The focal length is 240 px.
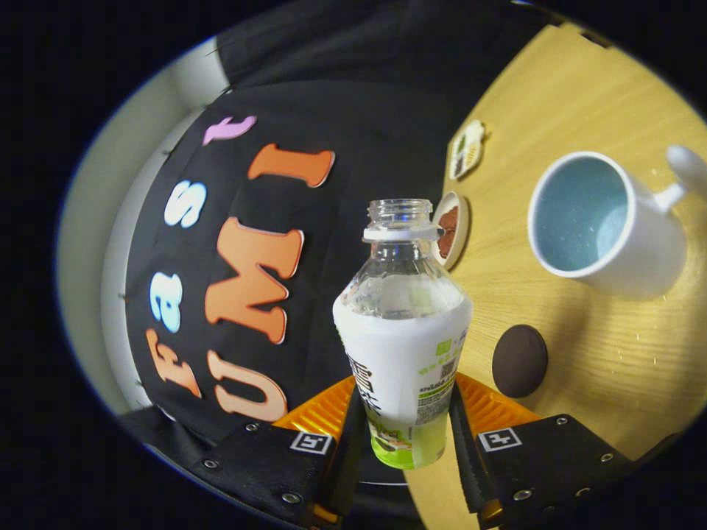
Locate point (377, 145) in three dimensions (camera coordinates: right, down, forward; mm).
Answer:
(53, -421, 656)

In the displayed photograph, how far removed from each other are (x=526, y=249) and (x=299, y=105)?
93.9cm

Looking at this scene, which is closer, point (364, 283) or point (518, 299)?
point (364, 283)

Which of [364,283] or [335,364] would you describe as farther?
[335,364]

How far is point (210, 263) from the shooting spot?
62.4 centimetres

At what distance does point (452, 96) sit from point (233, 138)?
2.866ft

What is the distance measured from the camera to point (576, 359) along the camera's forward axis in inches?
4.79

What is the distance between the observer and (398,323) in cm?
7.8

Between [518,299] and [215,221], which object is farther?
[215,221]

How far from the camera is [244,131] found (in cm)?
71.7

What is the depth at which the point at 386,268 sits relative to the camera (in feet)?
0.300

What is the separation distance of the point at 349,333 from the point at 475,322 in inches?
11.39

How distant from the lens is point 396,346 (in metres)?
0.077

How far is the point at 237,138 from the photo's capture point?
0.713 m

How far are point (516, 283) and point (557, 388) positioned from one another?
6.04 inches

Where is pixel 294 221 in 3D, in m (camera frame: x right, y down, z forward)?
(-0.158, -0.131, 0.620)

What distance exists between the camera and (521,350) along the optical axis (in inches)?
7.60

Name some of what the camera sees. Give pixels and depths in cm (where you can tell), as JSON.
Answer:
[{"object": "table", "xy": [606, 88]}, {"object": "uncapped bottle", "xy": [401, 331], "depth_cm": 7.6}, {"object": "cup", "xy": [602, 224]}]
